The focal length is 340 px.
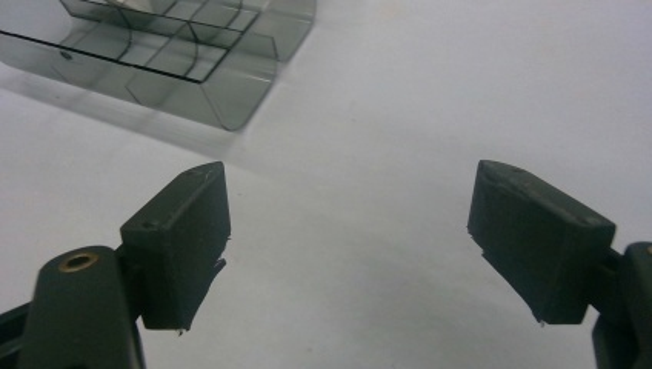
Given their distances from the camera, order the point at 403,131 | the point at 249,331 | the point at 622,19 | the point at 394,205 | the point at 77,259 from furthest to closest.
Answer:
the point at 622,19 > the point at 403,131 > the point at 394,205 > the point at 249,331 > the point at 77,259

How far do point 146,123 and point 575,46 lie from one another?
10.59 inches

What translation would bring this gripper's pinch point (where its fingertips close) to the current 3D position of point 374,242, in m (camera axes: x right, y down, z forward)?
(0.014, 0.020, 0.041)

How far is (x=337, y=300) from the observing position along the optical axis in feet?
0.47

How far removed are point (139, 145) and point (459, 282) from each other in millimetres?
184

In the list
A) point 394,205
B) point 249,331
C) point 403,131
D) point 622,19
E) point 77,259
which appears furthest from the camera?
point 622,19

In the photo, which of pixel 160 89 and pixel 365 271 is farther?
pixel 160 89

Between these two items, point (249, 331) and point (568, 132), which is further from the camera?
point (568, 132)

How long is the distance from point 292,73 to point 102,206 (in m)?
0.13

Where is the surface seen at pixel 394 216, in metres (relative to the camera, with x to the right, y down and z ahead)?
(0.033, 0.015, 0.159)

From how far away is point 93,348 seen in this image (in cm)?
4.7

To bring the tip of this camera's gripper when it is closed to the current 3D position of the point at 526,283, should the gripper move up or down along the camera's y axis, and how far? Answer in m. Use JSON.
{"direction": "down", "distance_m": 0.017}

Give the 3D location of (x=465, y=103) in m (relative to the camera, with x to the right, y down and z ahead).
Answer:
(0.080, -0.046, 0.191)

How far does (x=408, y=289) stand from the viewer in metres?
0.14

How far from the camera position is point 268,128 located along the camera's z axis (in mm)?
192

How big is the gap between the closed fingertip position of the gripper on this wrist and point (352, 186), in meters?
0.06

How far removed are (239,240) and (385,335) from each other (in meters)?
0.08

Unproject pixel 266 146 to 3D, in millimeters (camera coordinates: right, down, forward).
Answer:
(-32, -21, 185)

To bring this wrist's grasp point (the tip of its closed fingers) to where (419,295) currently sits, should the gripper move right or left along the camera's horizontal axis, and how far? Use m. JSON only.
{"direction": "right", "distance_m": 0.030}

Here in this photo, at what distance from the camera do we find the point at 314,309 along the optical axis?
0.14 meters

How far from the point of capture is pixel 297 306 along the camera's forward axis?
0.14 metres

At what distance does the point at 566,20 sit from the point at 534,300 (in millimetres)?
226

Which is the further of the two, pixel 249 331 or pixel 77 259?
pixel 249 331

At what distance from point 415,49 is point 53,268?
8.48 inches

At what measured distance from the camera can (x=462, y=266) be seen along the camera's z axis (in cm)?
14.5

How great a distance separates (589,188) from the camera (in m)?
0.16

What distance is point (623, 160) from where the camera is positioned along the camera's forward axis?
0.17m
